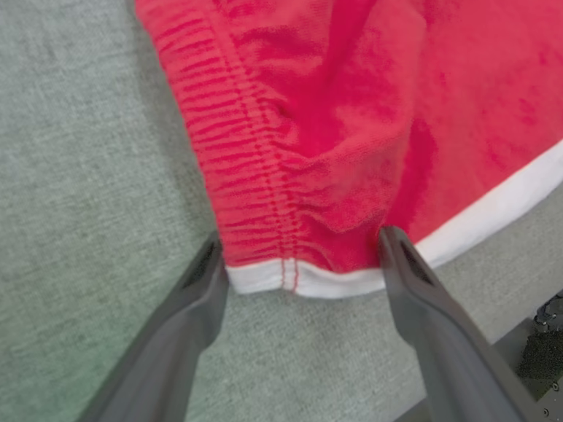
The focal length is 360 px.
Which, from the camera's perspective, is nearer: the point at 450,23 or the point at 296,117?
the point at 296,117

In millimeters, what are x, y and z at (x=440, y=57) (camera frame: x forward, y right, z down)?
(128, 59, -57)

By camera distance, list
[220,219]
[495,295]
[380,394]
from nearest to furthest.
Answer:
[220,219], [380,394], [495,295]

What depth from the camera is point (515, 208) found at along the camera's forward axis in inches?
5.22

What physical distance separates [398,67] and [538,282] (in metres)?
0.114

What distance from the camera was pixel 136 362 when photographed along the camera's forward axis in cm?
6.5

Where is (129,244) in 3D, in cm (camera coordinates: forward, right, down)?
(9.5, -3.9, 0.9)

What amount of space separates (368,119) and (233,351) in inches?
3.04

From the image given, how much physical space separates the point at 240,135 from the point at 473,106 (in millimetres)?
92

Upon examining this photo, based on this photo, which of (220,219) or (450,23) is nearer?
(220,219)

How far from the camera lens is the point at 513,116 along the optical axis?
0.444ft

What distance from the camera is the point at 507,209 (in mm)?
131

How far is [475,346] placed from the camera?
0.065 m

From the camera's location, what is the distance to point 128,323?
0.094 m

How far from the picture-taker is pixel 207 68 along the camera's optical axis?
0.096m

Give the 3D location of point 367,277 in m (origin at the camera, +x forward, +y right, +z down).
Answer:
(0.111, 0.026, 0.020)

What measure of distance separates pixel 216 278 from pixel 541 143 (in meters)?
0.137

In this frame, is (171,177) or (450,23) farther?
(450,23)

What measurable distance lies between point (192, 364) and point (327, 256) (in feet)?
0.148

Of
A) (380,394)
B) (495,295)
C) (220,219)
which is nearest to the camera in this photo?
(220,219)

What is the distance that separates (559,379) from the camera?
1.065ft

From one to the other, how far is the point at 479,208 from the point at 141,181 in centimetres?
11.4

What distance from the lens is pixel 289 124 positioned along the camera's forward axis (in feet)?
0.336
